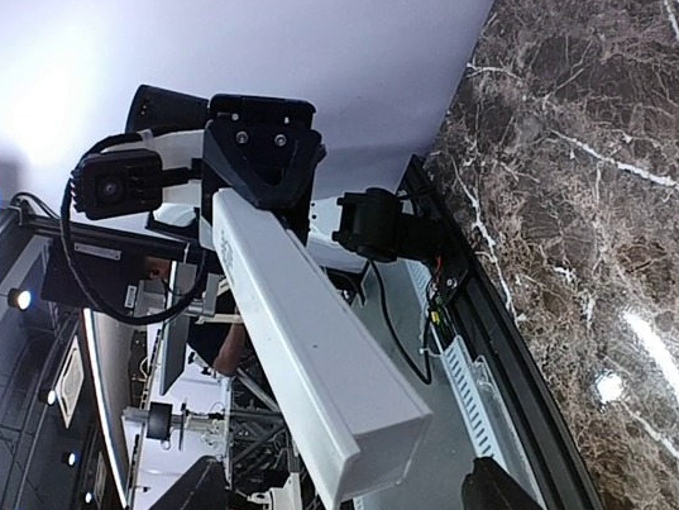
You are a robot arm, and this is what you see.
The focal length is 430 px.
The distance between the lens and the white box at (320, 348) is 4 in.
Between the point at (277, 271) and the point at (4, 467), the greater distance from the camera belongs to the point at (4, 467).
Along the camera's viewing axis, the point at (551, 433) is 13 in out.
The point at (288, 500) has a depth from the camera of 37 in.
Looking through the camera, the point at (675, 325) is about 10 in away.
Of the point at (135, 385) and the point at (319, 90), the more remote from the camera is the point at (135, 385).
